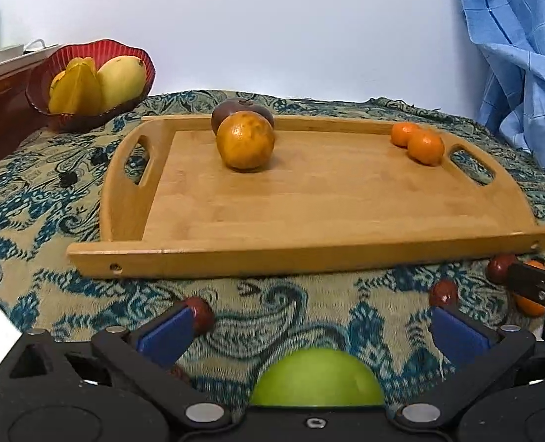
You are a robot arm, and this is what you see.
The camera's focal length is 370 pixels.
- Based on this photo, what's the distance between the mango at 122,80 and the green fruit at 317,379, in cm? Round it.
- Around 50 centimeters
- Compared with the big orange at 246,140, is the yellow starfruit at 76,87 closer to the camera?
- No
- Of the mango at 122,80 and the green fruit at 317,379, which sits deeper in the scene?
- The mango
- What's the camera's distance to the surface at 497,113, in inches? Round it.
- Around 30 inches
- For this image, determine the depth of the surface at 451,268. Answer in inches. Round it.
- Around 10 inches
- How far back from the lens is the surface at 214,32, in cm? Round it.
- Around 69 centimeters
